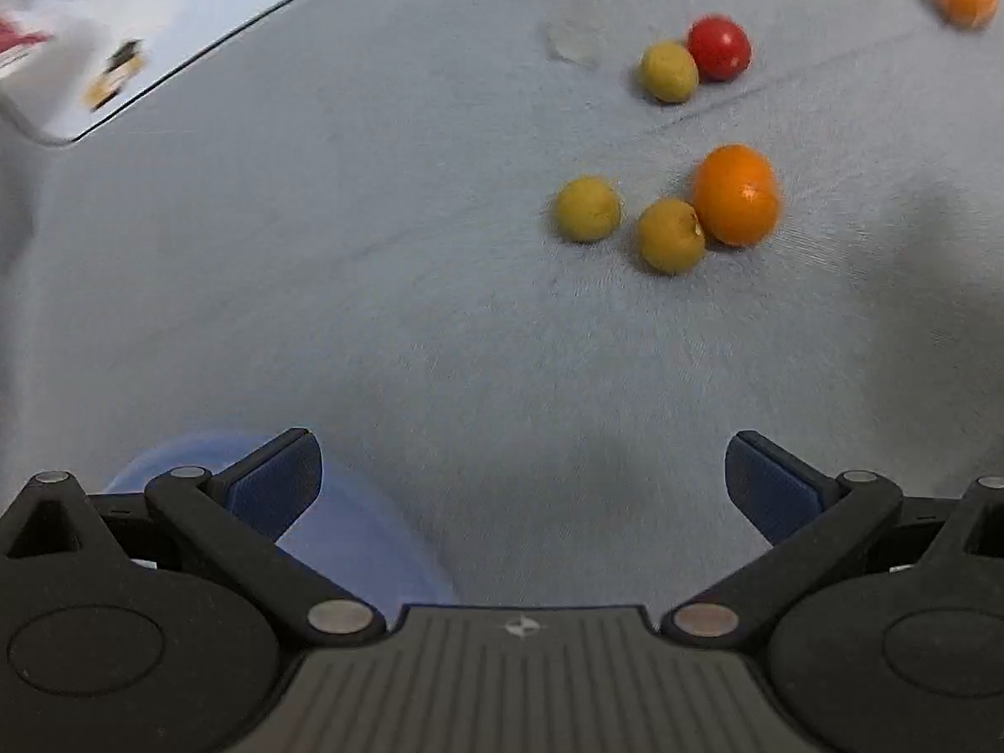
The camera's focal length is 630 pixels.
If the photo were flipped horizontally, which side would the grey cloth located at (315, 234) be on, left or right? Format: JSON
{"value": "right"}
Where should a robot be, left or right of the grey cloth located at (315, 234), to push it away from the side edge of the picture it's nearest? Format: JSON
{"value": "left"}
